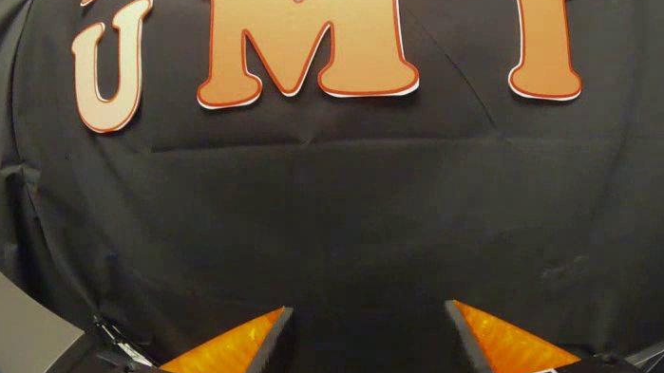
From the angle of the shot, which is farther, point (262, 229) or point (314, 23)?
point (262, 229)

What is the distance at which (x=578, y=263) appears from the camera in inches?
19.94

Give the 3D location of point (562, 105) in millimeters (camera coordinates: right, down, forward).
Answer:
(408, -167, 413)

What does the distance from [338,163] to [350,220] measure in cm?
11.6

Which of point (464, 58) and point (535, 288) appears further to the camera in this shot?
point (535, 288)

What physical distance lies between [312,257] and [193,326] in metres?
0.467

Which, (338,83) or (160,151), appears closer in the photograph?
(338,83)

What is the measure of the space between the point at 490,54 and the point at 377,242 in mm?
423

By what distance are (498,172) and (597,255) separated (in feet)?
1.323

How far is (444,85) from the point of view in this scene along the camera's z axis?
1.429 feet

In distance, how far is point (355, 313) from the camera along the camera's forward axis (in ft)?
1.939

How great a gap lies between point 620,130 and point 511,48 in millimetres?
324

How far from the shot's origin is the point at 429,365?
63.4 cm

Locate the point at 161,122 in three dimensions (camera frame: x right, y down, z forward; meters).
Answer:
(-0.333, -0.135, 0.509)

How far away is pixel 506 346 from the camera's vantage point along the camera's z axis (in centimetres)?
9.1

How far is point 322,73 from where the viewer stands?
45.0 centimetres

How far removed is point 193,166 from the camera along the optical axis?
52.9cm

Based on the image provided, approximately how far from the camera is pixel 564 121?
0.422 m

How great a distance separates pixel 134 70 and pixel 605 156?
3.197 feet

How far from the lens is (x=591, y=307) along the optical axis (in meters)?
0.545

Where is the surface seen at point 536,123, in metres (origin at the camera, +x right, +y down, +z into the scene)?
(0.349, -0.125, 0.432)
